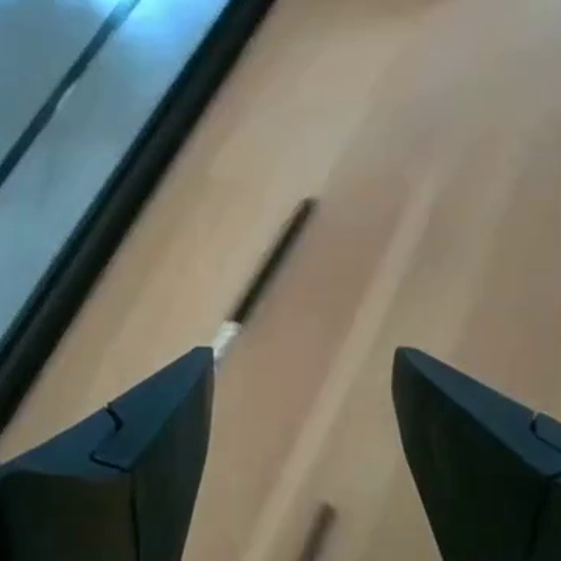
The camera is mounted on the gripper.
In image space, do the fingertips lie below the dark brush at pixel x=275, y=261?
yes
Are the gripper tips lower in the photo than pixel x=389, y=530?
no
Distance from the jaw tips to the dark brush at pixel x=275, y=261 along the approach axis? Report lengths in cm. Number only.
16
